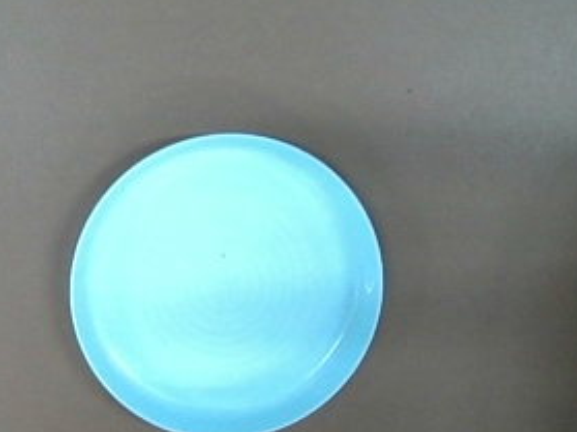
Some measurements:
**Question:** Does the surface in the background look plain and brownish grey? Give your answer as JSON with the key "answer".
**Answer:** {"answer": "yes"}

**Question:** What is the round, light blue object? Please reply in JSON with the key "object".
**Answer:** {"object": "plate"}

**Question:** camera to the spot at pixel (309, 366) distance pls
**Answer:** The z-distance from the camera to the spot at pixel (309, 366) is 49.9 centimeters.

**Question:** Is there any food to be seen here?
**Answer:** No, there is no food in view.

